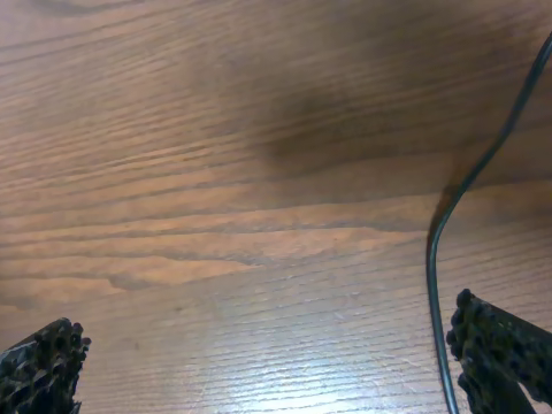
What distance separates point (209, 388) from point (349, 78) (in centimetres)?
21.2

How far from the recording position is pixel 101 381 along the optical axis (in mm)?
240

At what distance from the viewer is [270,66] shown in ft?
0.819

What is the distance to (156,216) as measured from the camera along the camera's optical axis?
249 mm

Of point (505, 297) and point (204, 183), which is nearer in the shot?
point (505, 297)

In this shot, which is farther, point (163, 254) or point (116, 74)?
point (116, 74)

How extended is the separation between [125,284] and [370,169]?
0.176 metres

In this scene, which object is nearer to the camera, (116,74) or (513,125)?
(513,125)

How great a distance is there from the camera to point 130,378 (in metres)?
0.236

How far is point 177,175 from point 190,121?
0.039 metres

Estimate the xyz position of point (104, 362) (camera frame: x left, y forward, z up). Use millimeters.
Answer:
(115, 241, -104)

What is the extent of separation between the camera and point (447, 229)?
216 millimetres

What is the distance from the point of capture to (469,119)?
8.77 inches

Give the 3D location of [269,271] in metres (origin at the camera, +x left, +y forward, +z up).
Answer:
(0.004, 0.230, -0.040)

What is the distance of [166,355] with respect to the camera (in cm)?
23.4

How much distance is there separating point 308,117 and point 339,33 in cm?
5.9

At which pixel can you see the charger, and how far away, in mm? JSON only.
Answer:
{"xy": [432, 255], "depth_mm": 214}

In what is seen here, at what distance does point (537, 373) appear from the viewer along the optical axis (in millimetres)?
64
